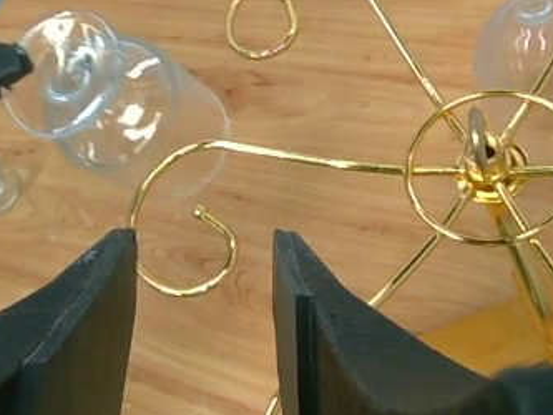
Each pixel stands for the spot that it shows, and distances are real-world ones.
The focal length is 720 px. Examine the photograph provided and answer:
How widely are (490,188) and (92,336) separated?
0.173 m

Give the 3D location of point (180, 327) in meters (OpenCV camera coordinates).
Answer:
(-0.085, 0.104, 0.629)

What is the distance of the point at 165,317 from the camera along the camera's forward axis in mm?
639

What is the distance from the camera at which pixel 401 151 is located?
24.39 inches

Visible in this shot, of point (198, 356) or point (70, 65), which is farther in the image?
point (198, 356)

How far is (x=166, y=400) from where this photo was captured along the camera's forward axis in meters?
0.605

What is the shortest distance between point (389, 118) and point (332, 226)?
0.110 metres

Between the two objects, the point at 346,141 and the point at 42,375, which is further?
the point at 346,141

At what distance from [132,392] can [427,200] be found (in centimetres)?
29.8

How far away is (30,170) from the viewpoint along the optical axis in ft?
2.567

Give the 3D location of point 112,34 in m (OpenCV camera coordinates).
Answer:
(-0.067, -0.071, 0.284)

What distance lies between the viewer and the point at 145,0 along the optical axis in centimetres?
83.1

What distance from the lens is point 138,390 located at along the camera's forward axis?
0.618 m

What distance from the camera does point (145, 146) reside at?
0.309 metres

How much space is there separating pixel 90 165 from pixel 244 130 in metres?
0.386

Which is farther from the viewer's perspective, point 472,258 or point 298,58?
point 298,58

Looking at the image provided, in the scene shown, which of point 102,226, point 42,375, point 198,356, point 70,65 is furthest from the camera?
point 102,226

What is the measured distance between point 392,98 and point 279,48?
5.26 inches

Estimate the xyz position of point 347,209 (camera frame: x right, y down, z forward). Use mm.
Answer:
(60, 1, 616)

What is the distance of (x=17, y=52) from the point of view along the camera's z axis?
0.286 metres

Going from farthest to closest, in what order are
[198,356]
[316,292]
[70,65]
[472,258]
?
[198,356] > [472,258] > [70,65] > [316,292]

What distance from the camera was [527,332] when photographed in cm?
50.5

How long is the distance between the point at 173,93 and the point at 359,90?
37.7 centimetres
